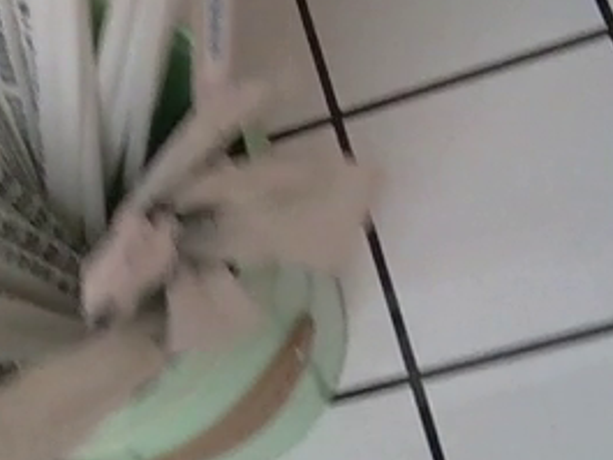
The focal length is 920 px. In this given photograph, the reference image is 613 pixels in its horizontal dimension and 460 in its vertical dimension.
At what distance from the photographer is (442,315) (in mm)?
322

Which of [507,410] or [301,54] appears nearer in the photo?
[507,410]

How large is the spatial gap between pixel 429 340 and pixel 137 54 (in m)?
0.176

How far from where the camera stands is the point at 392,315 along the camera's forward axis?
1.069ft

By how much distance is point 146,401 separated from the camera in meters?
0.179

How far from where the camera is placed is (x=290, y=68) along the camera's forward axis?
1.169 ft

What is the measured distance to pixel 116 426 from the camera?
0.183 meters

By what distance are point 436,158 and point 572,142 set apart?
45 millimetres

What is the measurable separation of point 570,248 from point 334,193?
8.79 inches

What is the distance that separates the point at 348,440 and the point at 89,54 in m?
0.175

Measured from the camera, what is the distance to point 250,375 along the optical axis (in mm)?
213

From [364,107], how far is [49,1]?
18.4 centimetres

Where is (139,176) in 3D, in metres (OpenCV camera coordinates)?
(-0.041, -0.013, 0.220)

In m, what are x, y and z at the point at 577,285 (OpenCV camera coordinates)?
(0.088, 0.019, 0.319)

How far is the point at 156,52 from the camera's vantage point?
0.582ft

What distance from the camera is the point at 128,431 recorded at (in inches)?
7.38

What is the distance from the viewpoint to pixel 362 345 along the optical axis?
323mm

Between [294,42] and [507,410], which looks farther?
[294,42]

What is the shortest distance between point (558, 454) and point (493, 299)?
2.13 inches

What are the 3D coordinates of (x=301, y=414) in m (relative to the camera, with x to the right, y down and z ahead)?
(-0.002, 0.058, 0.285)

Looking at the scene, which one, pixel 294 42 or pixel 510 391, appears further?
pixel 294 42
